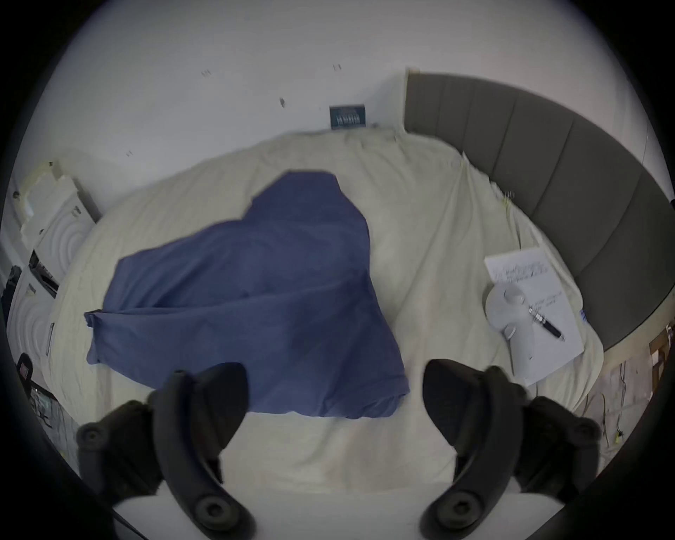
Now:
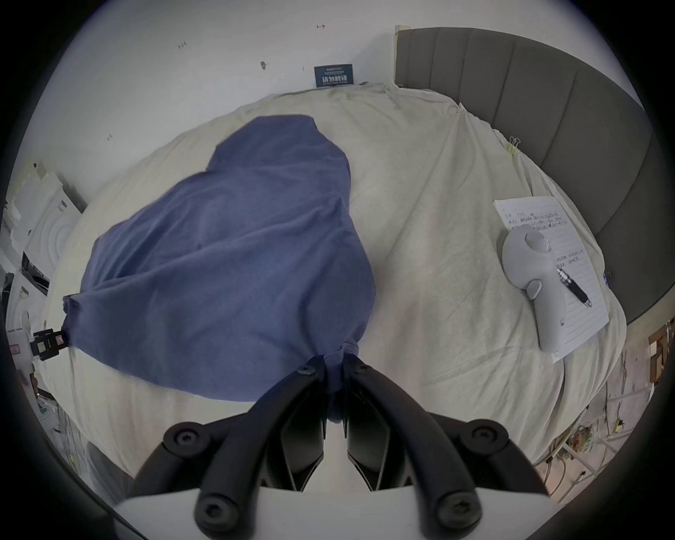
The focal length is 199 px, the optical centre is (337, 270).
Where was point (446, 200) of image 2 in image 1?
[444, 261]
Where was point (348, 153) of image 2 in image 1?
[367, 216]
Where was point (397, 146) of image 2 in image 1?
[407, 209]
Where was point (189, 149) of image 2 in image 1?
[215, 185]
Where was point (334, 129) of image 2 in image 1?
[353, 187]
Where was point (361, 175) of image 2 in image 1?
[378, 239]
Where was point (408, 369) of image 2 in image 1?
[411, 390]
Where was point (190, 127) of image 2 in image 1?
[210, 156]
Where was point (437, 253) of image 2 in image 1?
[434, 307]
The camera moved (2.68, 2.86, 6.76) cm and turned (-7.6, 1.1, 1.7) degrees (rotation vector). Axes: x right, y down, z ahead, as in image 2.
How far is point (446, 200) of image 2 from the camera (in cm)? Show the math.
In image 1: (444, 261)
Lens distortion: too large to triangulate
Estimated depth ≈ 20.3 cm
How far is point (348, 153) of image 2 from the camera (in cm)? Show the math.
In image 1: (367, 216)
Lens distortion: too large to triangulate
Estimated depth ≈ 26.1 cm
